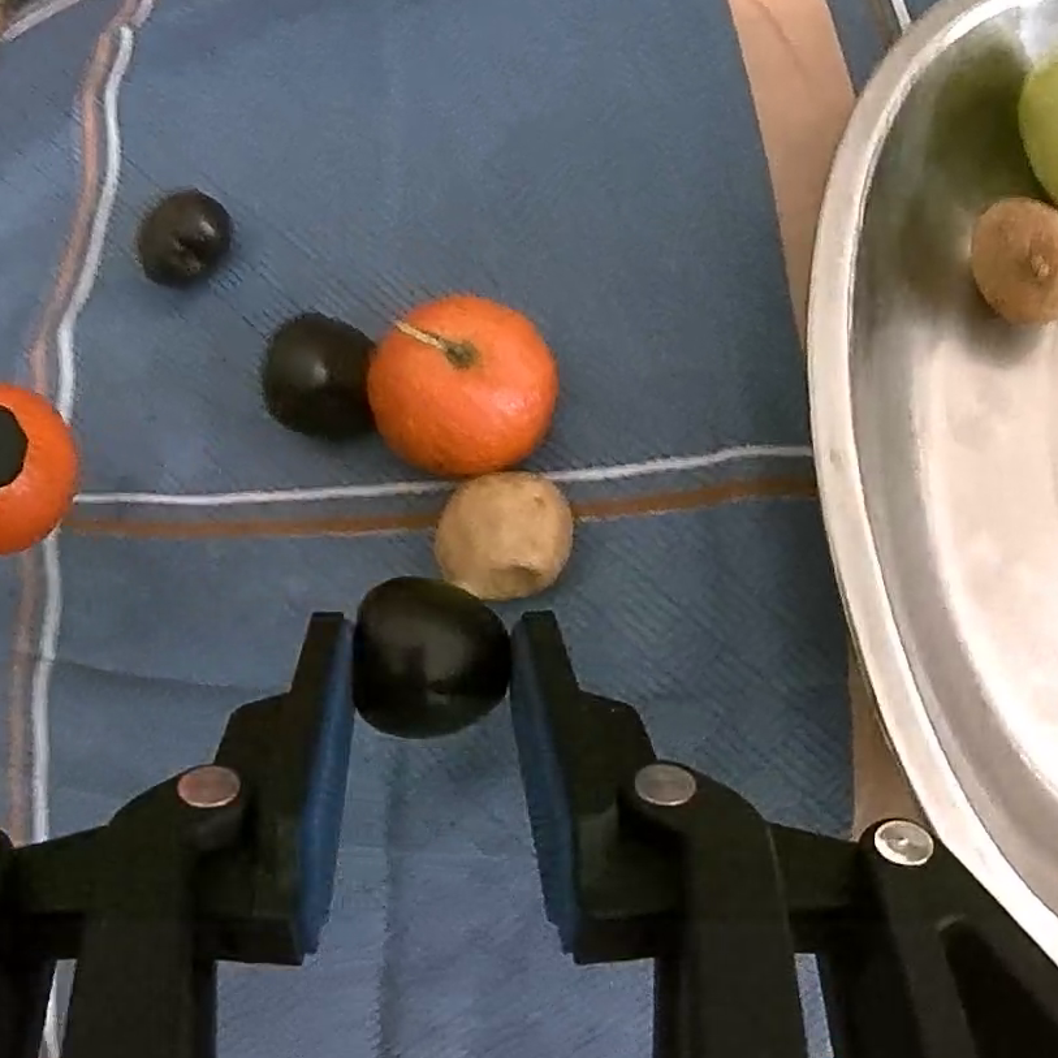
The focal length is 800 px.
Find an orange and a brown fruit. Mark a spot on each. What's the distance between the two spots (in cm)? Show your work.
Orange: pixel (466, 379), depth ≈ 14.2 cm
Brown fruit: pixel (1023, 244), depth ≈ 11.7 cm
Offset in the image plane ≈ 11.0 cm
Depth offset = 14.2 - 11.7 = 2.5 cm
Distance = √(offset in the image plane² + depth offset²) = √(11.0² + 2.5²) = 11.3 cm
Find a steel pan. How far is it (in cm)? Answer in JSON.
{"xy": [1001, 526], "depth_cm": 12.3}
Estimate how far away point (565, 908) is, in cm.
6.8
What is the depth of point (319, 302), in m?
0.19
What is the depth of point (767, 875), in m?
0.06
